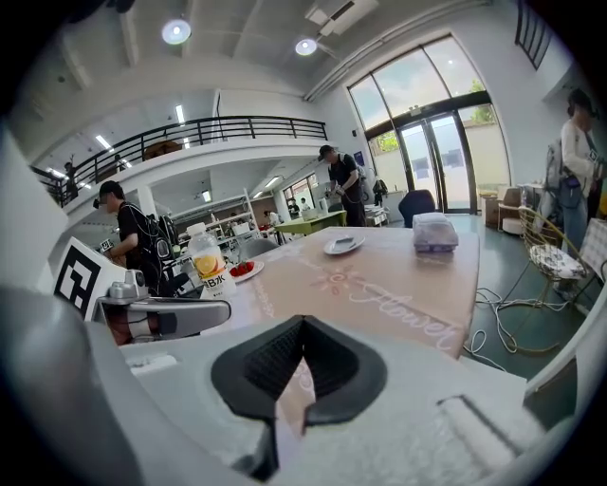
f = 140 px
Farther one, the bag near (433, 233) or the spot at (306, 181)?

spot at (306, 181)

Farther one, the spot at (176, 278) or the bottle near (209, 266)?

spot at (176, 278)

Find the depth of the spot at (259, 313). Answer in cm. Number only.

24.9

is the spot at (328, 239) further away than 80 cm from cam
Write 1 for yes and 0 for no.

0

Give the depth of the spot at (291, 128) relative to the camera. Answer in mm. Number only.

3485

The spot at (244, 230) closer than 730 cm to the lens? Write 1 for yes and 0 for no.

1

